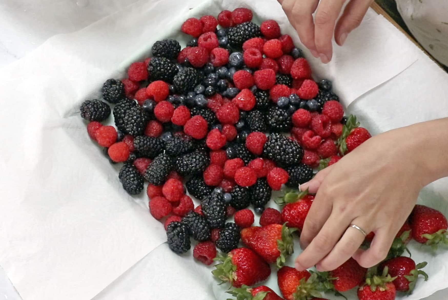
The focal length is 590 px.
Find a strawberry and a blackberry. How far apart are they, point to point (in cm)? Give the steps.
Strawberry: pixel (241, 267), depth ≈ 50.9 cm
Blackberry: pixel (282, 150), depth ≈ 55.0 cm
Offset across the image ≈ 10.8 cm
Depth offset = 55.0 − 50.9 = 4.1 cm
Straight-line distance = √(offset across the image² + depth offset²) = √(10.8² + 4.1²) = 11.6 cm
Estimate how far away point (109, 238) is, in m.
0.517
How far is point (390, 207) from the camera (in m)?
0.447
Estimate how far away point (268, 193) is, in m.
0.559
